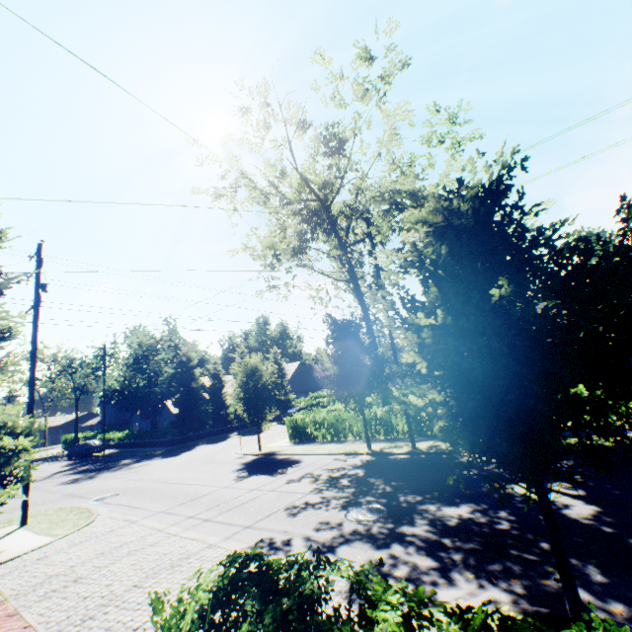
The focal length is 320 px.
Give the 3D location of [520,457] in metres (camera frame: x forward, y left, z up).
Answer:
(3.89, -2.52, -1.74)

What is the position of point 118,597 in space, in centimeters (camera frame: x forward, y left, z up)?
(616, 384, -550)

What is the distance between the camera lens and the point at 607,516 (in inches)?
255

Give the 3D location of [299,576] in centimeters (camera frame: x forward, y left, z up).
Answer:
(290, 15, -239)

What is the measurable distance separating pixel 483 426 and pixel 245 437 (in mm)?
29688

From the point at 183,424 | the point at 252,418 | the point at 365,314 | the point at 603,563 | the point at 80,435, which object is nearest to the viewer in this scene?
the point at 603,563

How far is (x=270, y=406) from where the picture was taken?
20328 mm

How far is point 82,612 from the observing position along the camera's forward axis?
5891mm

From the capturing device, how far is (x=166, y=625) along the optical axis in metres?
2.67

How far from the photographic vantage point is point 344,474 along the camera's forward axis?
12531 mm

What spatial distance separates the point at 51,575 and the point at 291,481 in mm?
7414

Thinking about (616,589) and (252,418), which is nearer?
(616,589)

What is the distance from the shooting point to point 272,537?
25.7ft

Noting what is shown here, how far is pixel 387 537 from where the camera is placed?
22.9 ft

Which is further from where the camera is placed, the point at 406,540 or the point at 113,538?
the point at 113,538

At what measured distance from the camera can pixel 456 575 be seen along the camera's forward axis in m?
5.34

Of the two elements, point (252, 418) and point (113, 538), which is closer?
point (113, 538)

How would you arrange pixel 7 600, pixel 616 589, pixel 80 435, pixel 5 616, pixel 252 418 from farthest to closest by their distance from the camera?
pixel 80 435
pixel 252 418
pixel 7 600
pixel 5 616
pixel 616 589

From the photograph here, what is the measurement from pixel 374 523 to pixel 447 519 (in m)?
1.71

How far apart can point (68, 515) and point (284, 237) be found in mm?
19871

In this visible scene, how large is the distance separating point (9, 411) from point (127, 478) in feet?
35.3

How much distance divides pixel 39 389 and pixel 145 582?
90478 millimetres

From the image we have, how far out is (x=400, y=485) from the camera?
10.3 metres
